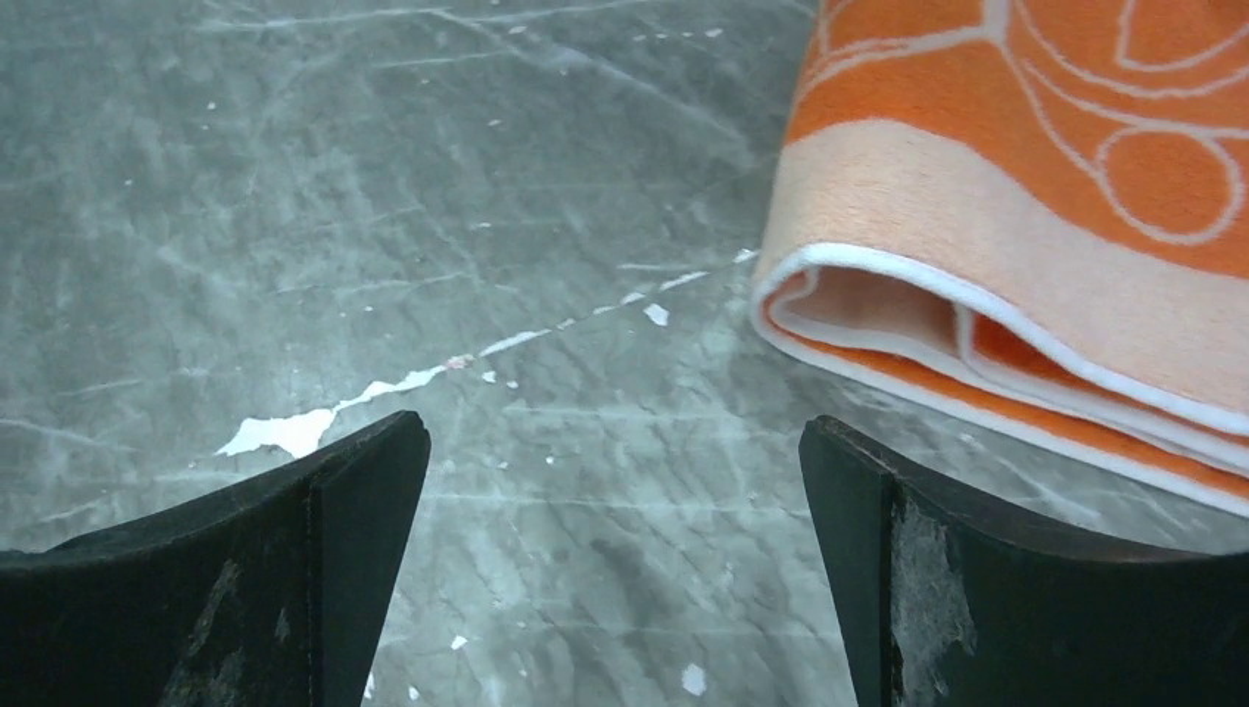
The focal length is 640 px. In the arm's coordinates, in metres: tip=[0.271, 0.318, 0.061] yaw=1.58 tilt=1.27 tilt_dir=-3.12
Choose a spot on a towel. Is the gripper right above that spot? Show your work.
Towel: at (1003, 268)
Spot straight below the gripper: (625, 477)
Error right in the image ≈ 0.103 m
Error up in the image ≈ 0.045 m
Image right, in the arm's axes = (cos(yaw), sin(yaw)) = (cos(1.58), sin(1.58)) = (-0.009, 1.000)
Image up, in the arm's axes = (-sin(yaw), cos(yaw)) = (-1.000, -0.009)
Move = error right · image right + error up · image up = 0.103 · (-0.009, 1.000) + 0.045 · (-1.000, -0.009) = (-0.046, 0.103) m
Goal = tip + move = (0.271, 0.318) + (-0.046, 0.103) = (0.225, 0.421) m
Length of the move = √((-0.046)² + 0.103²) = 0.113 m
Lined up (within 0.02 m)? 0.113 ≥ 0.02, so no
